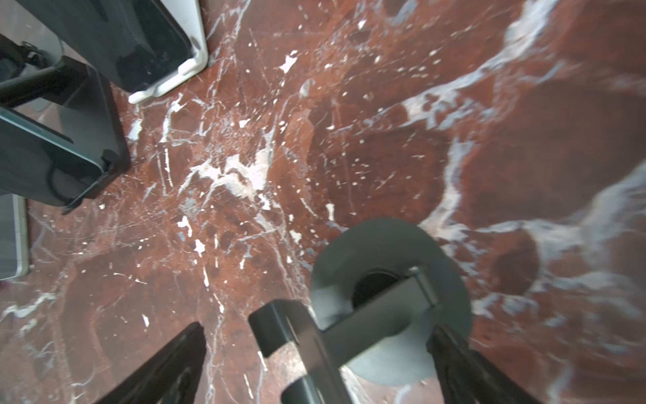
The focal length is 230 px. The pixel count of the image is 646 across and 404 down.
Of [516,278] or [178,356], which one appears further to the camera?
[516,278]

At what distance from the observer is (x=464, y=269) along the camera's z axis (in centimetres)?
11.7

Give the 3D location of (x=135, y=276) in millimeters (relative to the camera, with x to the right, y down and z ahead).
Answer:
(-157, 60, 200)

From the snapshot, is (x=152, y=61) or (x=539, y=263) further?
(x=152, y=61)

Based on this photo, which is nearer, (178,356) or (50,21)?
(178,356)

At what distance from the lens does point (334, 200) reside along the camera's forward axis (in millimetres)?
142

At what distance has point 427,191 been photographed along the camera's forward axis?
124 millimetres

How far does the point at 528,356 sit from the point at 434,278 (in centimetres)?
4.9

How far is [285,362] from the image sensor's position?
0.148 m

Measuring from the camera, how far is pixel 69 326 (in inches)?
9.04

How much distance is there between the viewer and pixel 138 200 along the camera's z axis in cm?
20.3

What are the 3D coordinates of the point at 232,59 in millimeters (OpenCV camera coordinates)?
(-63, -103, 174)

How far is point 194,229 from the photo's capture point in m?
0.179

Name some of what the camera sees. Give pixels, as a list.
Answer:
- empty grey phone stand [384, 297]

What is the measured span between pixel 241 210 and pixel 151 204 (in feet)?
0.308

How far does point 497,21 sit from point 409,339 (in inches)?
6.43

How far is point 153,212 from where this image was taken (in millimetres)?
196

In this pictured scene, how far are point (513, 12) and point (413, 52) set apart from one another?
4.7cm
